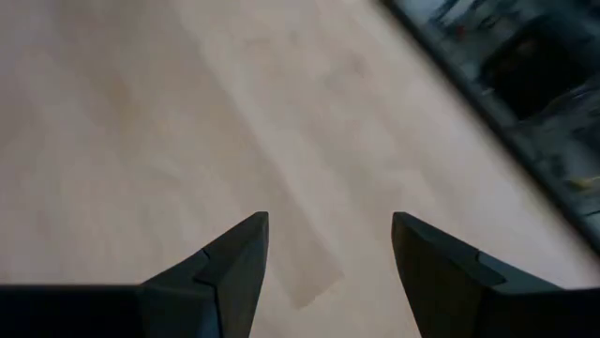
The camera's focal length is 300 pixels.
Could you estimate how far the spot at pixel (235, 283) is from the camera? (Unit: cm) Leave out the unit. 7.0
Which is nearer to us in this shot, the spot at pixel (202, 218) or the spot at pixel (416, 223)? spot at pixel (416, 223)
How far is the spot at pixel (231, 105) from me, looking through this camera? (Unit: cm) Leave out the unit. 28.7
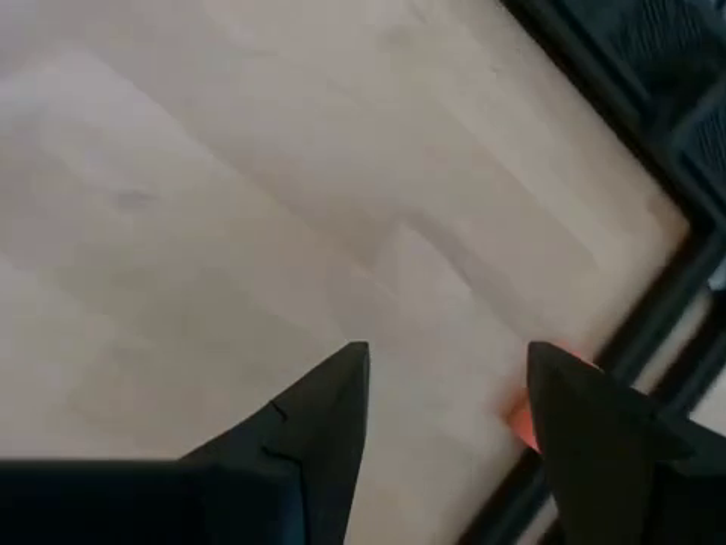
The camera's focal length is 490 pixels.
Could you estimate how far the spot at pixel (97, 429) is from the camera? (Unit: cm) Leave out the unit. 25.3
Which is nearer to us in this shot, the spot at pixel (201, 359) or the spot at pixel (79, 498)? spot at pixel (79, 498)
How far is the spot at pixel (374, 400) from me, looking through this camera? (Unit: cm) Leave out the unit. 28.2
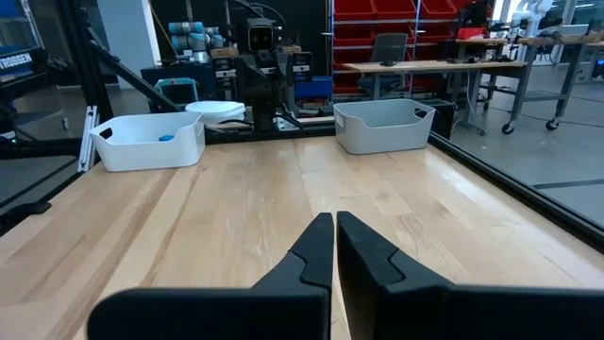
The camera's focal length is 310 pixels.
Could you estimate how far the spot at pixel (28, 232) is from the camera? (Unit: cm) Leave out the unit. 41.4
Which is nearer to us in this shot, the spot at pixel (65, 127) or the spot at pixel (578, 229)? spot at pixel (578, 229)
How far is the spot at pixel (145, 44) from me, looking through this camera? (Unit: cm) Leave out the unit. 354.5
